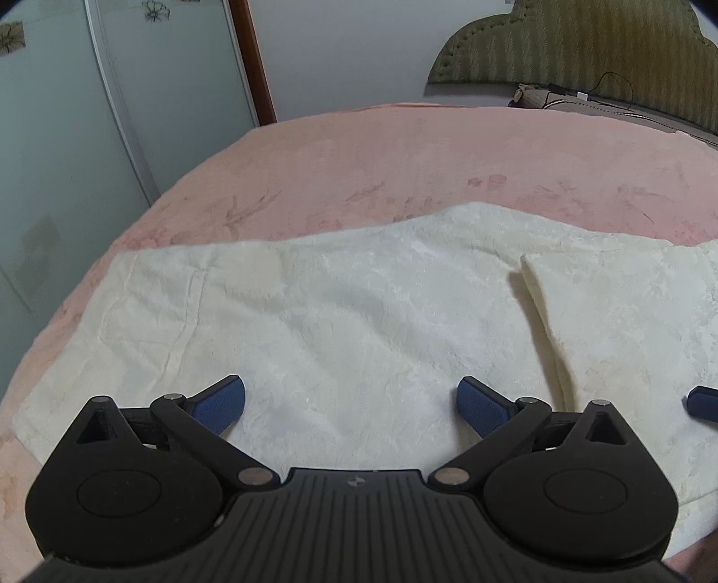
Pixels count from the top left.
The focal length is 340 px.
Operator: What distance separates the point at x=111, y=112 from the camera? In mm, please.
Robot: ~566 millimetres
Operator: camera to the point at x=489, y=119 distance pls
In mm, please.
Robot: ~514 millimetres
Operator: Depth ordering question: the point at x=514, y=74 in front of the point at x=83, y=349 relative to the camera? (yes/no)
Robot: no
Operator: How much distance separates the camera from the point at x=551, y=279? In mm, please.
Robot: ~179 millimetres
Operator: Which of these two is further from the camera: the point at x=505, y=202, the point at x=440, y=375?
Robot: the point at x=505, y=202
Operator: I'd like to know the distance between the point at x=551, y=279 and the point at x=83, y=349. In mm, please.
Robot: ~321 millimetres
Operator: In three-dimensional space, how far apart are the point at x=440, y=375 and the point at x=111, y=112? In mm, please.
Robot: ~928 millimetres
